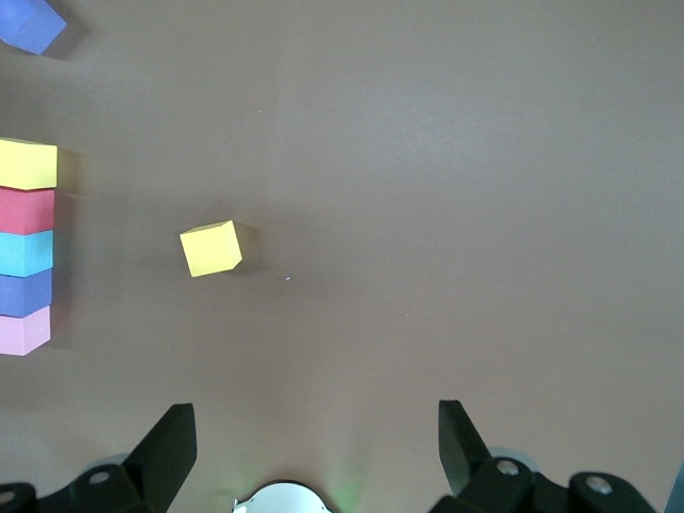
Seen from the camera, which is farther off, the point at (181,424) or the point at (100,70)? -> The point at (100,70)
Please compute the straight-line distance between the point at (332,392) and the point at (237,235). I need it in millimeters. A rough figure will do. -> 301mm
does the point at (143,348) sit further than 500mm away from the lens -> Yes
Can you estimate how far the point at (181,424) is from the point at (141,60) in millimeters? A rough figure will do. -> 590mm
